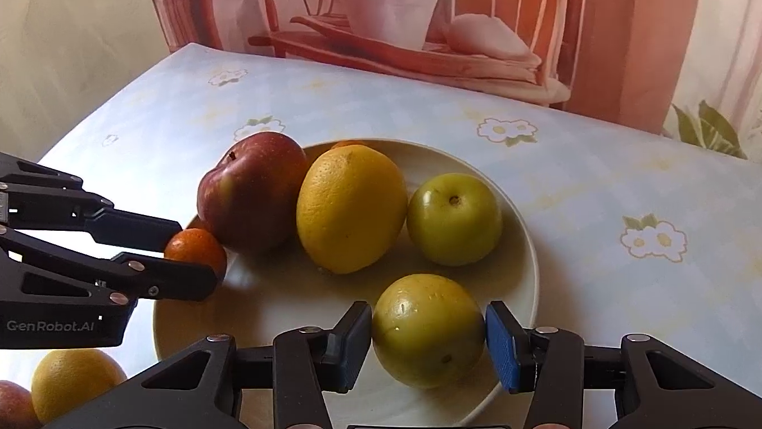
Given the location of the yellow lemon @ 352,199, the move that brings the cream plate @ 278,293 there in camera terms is 0.047 m to the right, 0.050 m up and 0.026 m back.
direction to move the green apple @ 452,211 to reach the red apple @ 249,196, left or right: left
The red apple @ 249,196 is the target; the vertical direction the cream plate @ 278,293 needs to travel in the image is up.
